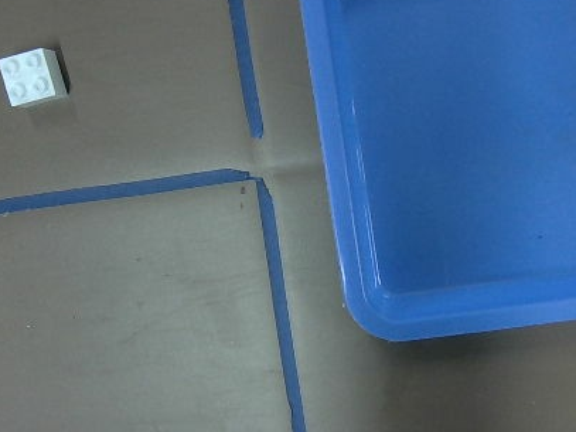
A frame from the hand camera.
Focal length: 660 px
Please report the distance between the lens and the tray at <329, 149>.
=> 41.6 cm
Please report the distance between the lens and the spot at pixel <190, 184>.
=> 46.6 cm
Please report the distance between the lens and the spot at pixel <44, 264>.
=> 48.9 cm
